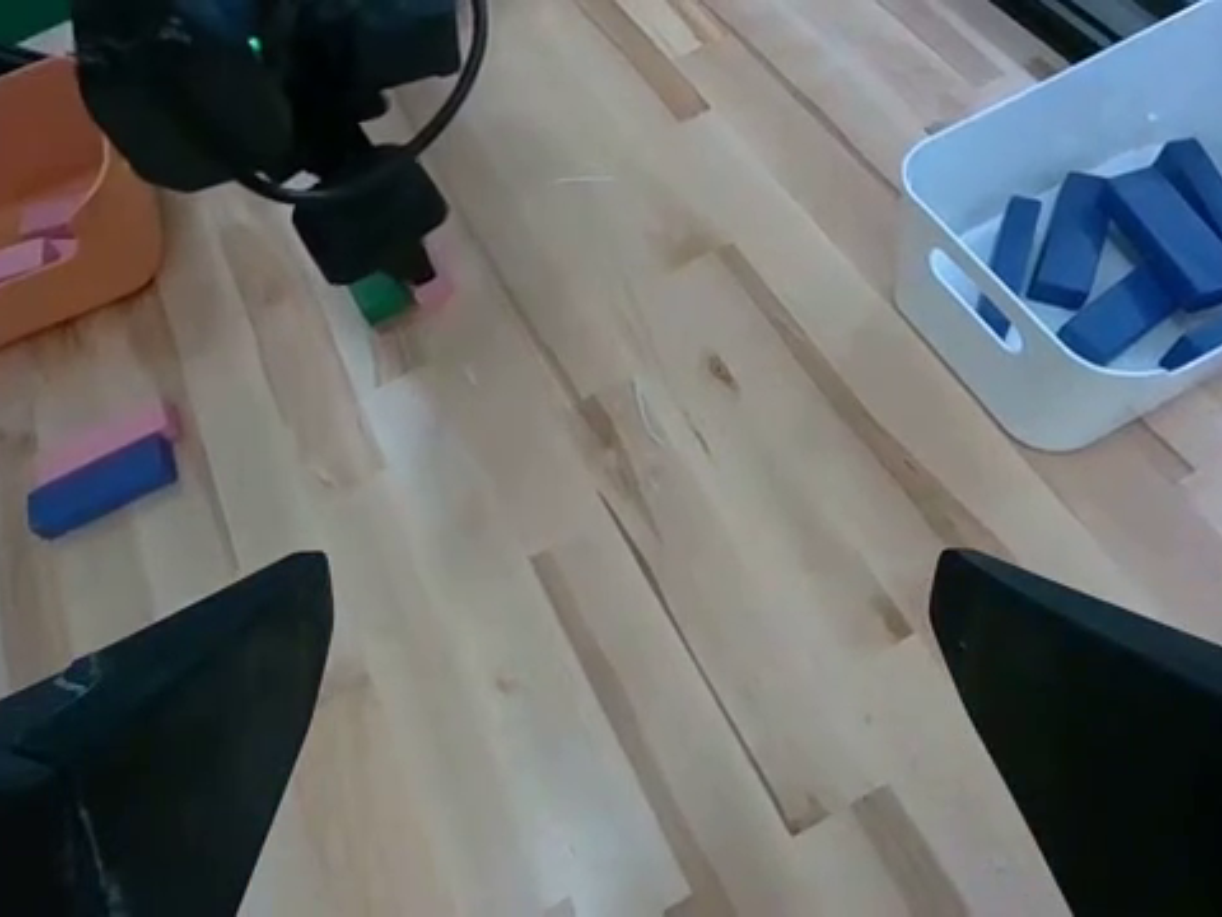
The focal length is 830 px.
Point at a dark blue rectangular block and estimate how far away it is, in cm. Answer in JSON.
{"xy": [1197, 268], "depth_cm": 36.2}
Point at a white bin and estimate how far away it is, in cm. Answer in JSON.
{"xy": [1185, 80], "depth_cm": 39.1}
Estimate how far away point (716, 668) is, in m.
0.352
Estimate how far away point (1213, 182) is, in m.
0.385
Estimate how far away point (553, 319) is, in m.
0.449
